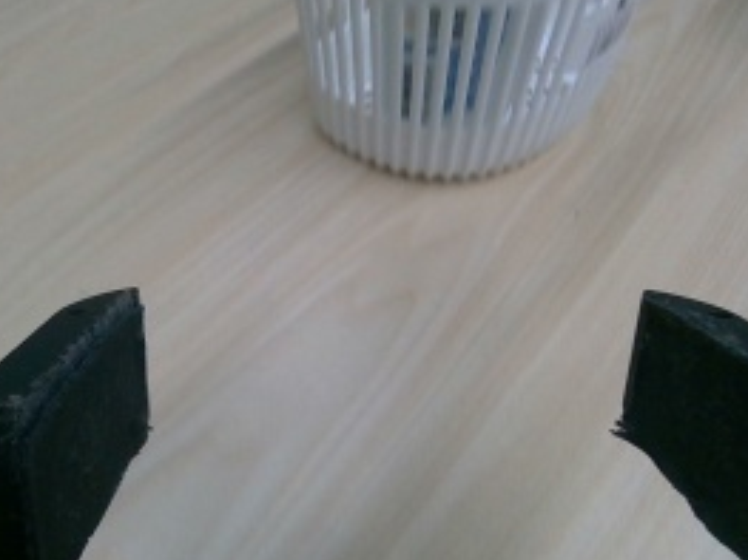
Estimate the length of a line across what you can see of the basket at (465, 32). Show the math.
Actual size ≈ 12.0 cm
Edges: (308, 59), (612, 59)
Size in pixels = 612 - 308 = 304 px
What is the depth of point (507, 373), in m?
0.212
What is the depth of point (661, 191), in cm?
25.9
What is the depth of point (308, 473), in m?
0.195
